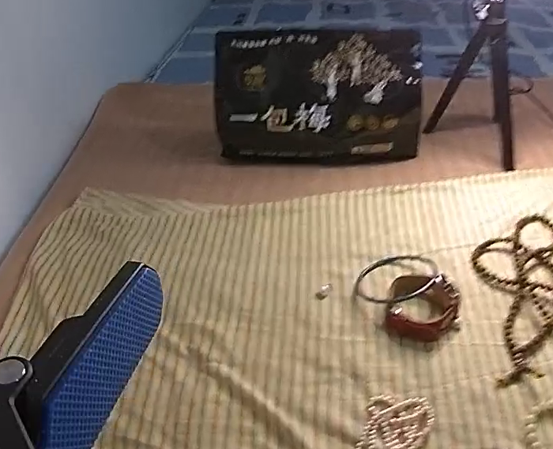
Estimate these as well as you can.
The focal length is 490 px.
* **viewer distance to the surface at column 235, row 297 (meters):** 0.412
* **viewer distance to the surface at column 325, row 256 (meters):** 0.444
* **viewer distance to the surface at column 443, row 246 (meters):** 0.433
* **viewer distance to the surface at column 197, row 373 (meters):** 0.360
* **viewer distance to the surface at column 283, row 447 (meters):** 0.309
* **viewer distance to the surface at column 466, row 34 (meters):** 0.892
